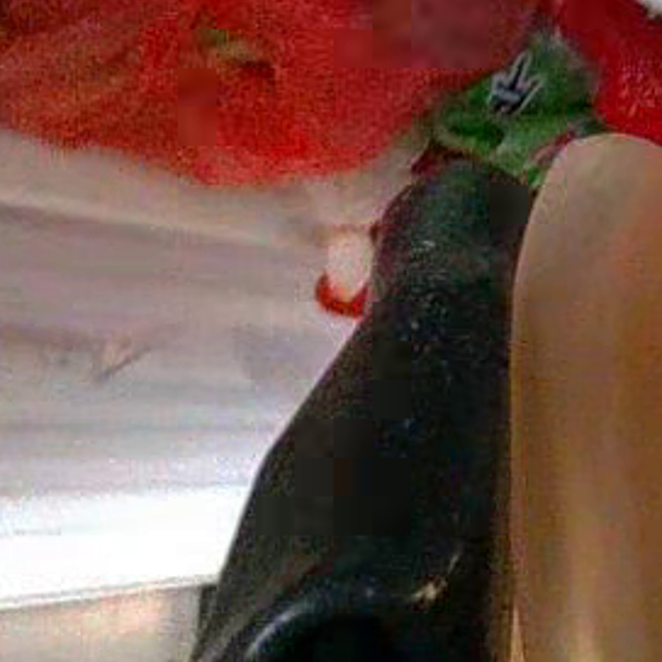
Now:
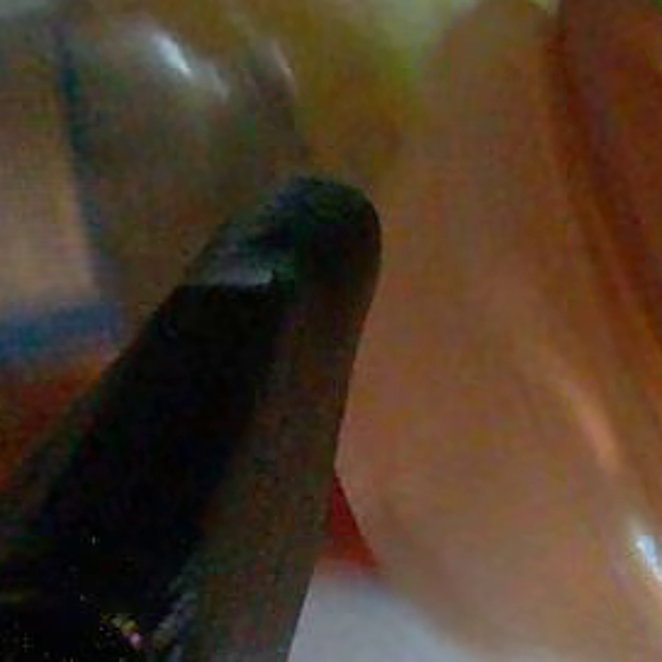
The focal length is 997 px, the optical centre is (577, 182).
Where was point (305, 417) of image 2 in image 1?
on the gripper
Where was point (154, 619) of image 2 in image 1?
on the gripper
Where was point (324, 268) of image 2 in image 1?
on the gripper
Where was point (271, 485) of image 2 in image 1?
on the gripper
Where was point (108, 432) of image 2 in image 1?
on the gripper
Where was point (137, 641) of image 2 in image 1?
on the gripper
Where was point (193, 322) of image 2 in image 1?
on the gripper
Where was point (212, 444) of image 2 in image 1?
on the gripper
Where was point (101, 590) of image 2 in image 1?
on the gripper
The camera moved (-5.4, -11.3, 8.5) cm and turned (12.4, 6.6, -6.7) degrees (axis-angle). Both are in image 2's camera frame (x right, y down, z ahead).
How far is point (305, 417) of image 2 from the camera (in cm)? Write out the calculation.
In image 1: it moves with the camera, so can't triangulate
Depth by eye ~ 8.0 cm
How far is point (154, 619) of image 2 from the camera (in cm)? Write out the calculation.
In image 1: it moves with the camera, so can't triangulate
Depth by eye ~ 5.7 cm
